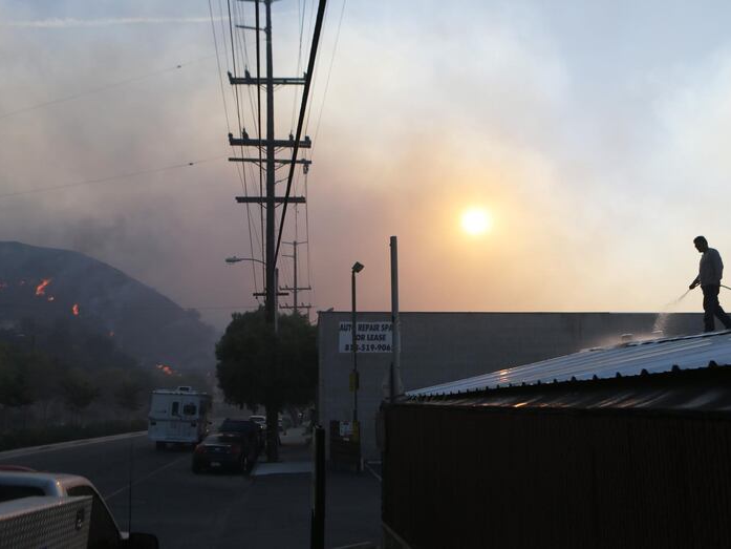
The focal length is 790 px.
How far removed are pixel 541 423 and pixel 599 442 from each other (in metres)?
1.13

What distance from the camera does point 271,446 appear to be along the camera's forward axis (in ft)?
113

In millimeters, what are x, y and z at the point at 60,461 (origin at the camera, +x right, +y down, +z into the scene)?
(-12334, 7550, 32185)

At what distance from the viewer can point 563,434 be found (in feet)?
20.7

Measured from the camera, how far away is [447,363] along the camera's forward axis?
35.4 metres

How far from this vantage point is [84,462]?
31801 millimetres

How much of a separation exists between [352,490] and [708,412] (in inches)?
815

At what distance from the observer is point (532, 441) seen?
22.8 feet

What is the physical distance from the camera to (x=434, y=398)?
1284 centimetres

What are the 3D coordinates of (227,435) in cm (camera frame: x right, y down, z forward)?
(-531, 616, 3040)

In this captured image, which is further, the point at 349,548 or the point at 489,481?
the point at 349,548

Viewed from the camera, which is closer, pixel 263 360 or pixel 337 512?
pixel 337 512

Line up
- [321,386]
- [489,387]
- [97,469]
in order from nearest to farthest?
1. [489,387]
2. [97,469]
3. [321,386]

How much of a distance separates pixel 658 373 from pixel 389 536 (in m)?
8.65

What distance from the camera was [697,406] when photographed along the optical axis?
4595 mm

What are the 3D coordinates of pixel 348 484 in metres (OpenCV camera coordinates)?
(-0.55, 6.92, 26.03)

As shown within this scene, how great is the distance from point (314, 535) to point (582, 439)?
2.94m

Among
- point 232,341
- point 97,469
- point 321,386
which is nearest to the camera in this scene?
point 97,469

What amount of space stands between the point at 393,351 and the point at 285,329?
24776mm

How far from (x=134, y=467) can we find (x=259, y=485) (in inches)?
285

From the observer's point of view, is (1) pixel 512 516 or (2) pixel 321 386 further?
(2) pixel 321 386

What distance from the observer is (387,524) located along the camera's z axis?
1373 centimetres

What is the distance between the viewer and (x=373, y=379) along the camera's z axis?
35187 millimetres
